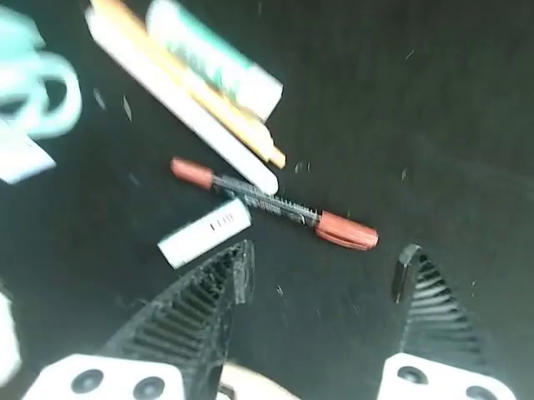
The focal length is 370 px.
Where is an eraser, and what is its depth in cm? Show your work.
Pixel: (205, 232)
Endpoints: (165, 257), (247, 208)
Apparent size = √((247 − 165)² + (257 − 208)²) = 96 px
Actual size ≈ 6.3 cm
Distance = focal length × actual size / apparent size = 370 × 6.3 / 96 = 24.3 cm
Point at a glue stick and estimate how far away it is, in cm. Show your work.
Pixel: (212, 57)
Endpoints: (198, 74), (224, 40)
Apparent size = √((224 − 198)² + (74 − 40)²) = 43 px
Actual size ≈ 2.9 cm
Distance = focal length × actual size / apparent size = 370 × 2.9 / 43 = 25.0 cm
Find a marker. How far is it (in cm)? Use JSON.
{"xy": [271, 205], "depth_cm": 26.1}
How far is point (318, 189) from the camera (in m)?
0.263
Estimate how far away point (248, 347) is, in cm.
27.7
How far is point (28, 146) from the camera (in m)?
0.252
